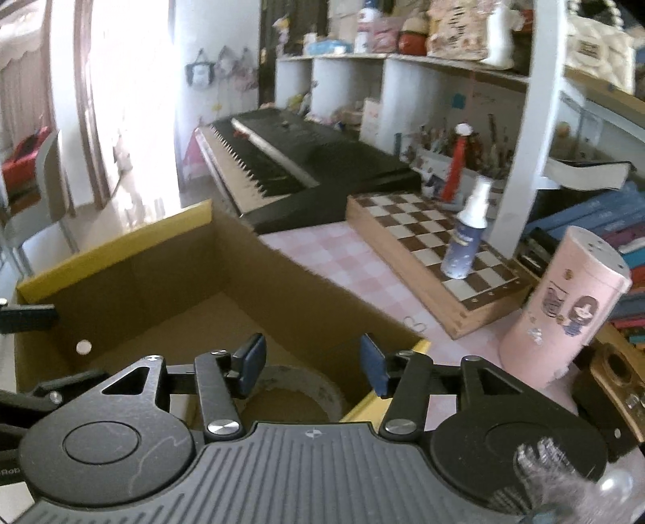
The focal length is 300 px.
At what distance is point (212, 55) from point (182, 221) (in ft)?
7.80

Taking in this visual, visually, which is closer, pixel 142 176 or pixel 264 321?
pixel 264 321

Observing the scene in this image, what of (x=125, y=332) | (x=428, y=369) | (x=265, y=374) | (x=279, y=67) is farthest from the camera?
(x=279, y=67)

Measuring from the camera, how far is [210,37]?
1760 mm

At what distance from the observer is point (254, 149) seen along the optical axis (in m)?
0.77

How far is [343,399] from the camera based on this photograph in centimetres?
20.4

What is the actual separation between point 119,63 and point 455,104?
2.53 metres

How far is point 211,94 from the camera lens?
80.69 inches

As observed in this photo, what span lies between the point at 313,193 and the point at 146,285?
0.33m

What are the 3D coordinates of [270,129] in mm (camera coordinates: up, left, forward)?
(437, 129, 877)

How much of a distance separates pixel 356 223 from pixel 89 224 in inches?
94.47

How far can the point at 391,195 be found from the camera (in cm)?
49.9

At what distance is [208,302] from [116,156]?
315.8cm

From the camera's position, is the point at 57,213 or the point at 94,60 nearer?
the point at 57,213

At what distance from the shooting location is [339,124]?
93.6 cm

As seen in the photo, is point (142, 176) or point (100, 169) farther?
point (142, 176)

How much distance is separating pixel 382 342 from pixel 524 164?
32.4 cm

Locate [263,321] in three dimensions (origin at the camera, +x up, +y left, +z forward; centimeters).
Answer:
(-5.4, 4.8, 29.7)

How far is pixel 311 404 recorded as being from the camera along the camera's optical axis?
0.24 m

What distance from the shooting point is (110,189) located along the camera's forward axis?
91.62 inches

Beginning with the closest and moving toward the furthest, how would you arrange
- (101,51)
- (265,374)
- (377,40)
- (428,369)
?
(428,369), (265,374), (377,40), (101,51)

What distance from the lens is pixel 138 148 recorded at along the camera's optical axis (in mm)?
2217

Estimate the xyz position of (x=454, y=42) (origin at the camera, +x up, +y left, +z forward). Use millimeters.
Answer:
(342, -218, 323)
